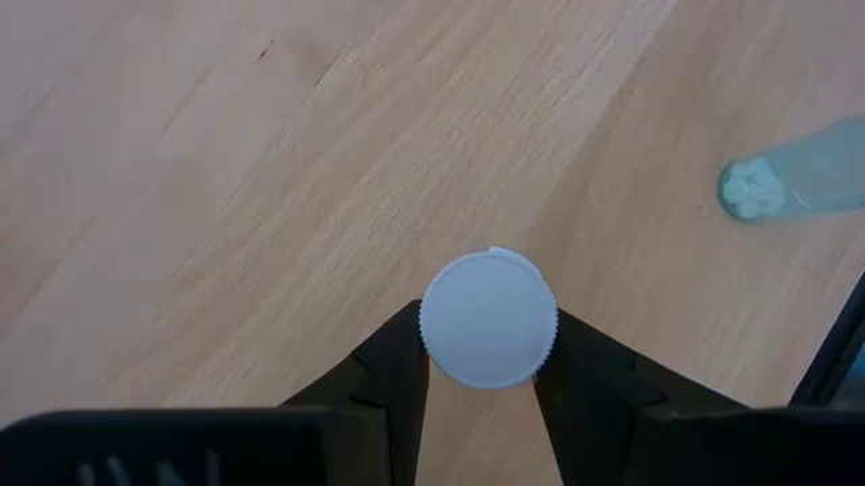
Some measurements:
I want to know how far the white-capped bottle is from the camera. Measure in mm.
88
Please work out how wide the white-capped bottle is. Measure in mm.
27
